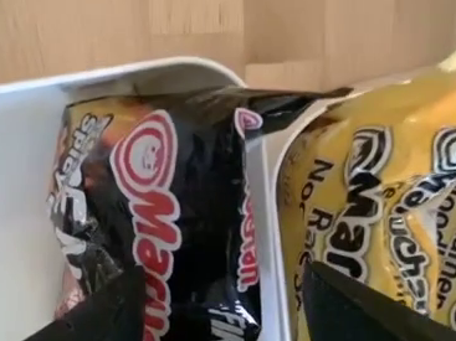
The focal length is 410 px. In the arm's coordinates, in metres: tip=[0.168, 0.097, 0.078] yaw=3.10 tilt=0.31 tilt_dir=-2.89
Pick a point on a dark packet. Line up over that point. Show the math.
Dark packet: pixel (174, 243)
Where the gripper would land: (222, 285)
Gap right in the image ≈ -0.015 m
Gap up in the image ≈ 0.015 m
Image right, in the arm's axes = (cos(yaw), sin(yaw)) = (cos(3.10), sin(3.10)) = (-0.999, 0.042)
Image up, in the arm's axes = (-sin(yaw), cos(yaw)) = (-0.042, -0.999)
Move = gap right * image right + gap up * image up = -0.015 * (-0.999, 0.042) + 0.015 * (-0.042, -0.999) = (0.014, -0.016) m
Goal = tip + move = (0.168, 0.097) + (0.014, -0.016) = (0.182, 0.081) m
Length of the move = sqrt(0.014^2 + (-0.016)^2) = 0.021 m
Already lined up (within 0.02 m)? 0.021 >= 0.02, so no
